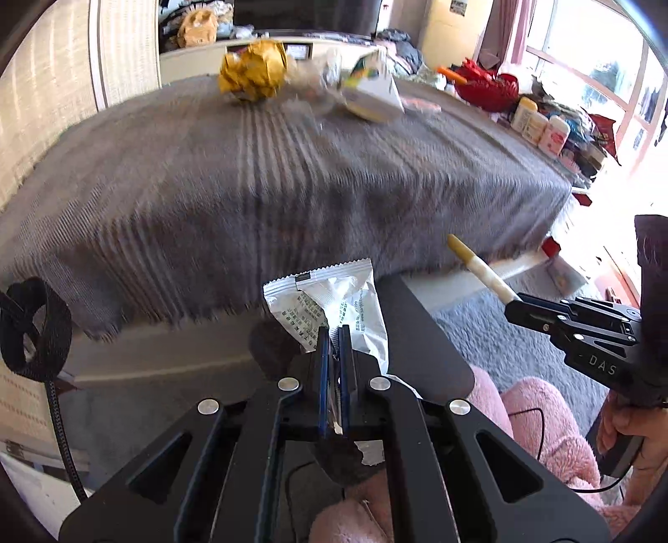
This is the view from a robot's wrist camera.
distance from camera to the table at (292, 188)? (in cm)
around 16.2cm

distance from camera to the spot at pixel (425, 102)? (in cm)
around 30.5cm

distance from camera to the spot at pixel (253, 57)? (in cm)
around 20.3cm

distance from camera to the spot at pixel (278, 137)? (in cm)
around 20.1cm

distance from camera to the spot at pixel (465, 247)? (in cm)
around 20.5cm

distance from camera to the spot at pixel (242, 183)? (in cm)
around 15.4cm

